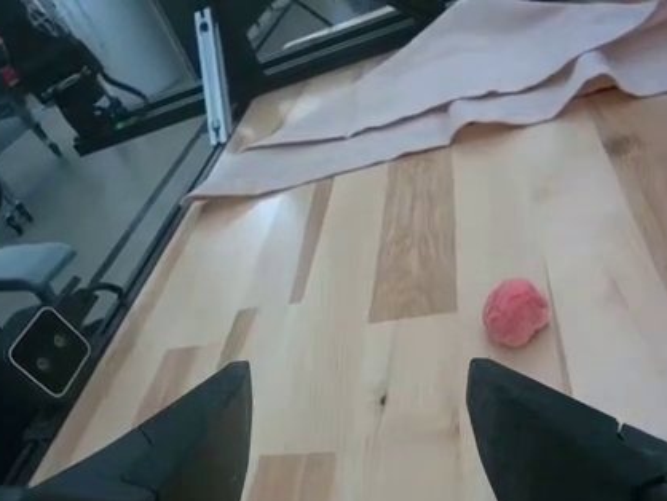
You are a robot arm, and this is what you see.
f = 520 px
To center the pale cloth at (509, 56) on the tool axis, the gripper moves 151 millimeters right and 86 millimeters up.
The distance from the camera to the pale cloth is 419 millimeters.
